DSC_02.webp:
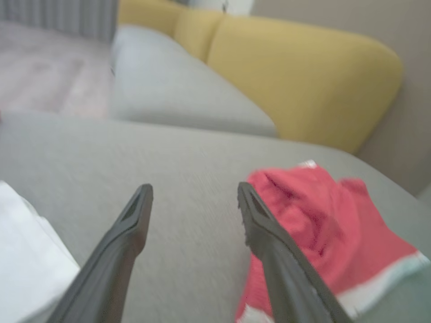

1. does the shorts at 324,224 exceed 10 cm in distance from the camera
yes
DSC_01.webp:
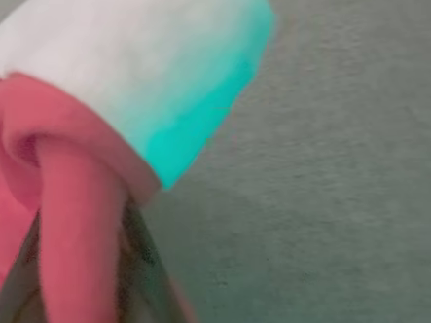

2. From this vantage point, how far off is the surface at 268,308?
approx. 18.2 cm
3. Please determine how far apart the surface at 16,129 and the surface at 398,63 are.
approx. 17.6 cm
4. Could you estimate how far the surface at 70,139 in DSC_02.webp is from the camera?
approx. 30.0 cm
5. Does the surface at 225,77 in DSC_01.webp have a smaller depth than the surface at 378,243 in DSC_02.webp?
yes
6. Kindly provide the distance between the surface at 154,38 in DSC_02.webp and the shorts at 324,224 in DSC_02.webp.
approx. 204.7 cm
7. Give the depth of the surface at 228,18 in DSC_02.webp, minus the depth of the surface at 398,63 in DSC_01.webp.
126.8 cm
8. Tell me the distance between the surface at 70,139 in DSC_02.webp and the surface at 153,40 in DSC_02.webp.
approx. 170.6 cm
